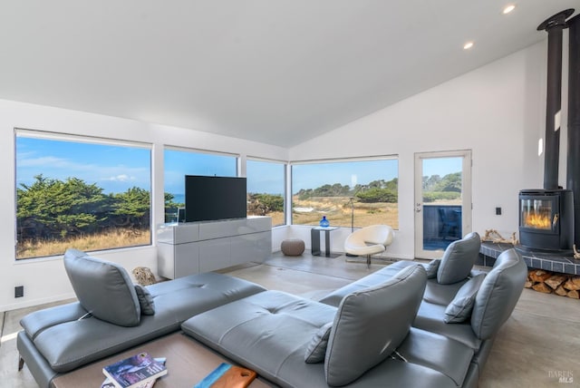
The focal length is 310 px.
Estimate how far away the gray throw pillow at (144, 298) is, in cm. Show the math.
Edges: (141, 285), (149, 316)
Actual size: about 21.6 cm
Size in pixels = sqrt((149 - 141)^2 + (316 - 285)^2) = 32 px
Depth = focal length * actual size / size in pixels = 310 * 21.6 / 32 = 209.2 cm
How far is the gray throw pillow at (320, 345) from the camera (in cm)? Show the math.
Edges: (325, 324), (315, 363)
Actual size: about 19.4 cm
Size in pixels = sqrt((325 - 315)^2 + (363 - 324)^2) = 40 px
Depth = focal length * actual size / size in pixels = 310 * 19.4 / 40 = 150.3 cm
